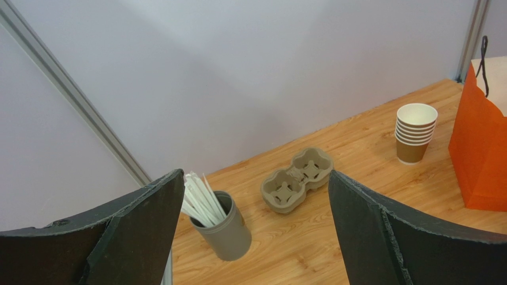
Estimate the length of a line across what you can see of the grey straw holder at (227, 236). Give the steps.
Real size ≈ 9.9 cm
Edge pixels: (206, 241), (240, 213)
Size in pixels = sqrt((240 - 206)^2 + (241 - 213)^2) = 44 px
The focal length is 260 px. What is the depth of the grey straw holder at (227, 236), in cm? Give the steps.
Depth = focal length * real size / size in pixels = 260 * 9.9 / 44 = 58.5 cm
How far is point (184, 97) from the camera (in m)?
0.733
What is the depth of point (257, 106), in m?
0.813
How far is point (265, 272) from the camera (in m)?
0.607
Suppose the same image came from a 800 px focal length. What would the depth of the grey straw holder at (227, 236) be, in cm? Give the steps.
Depth = focal length * real size / size in pixels = 800 * 9.9 / 44 = 180.0 cm
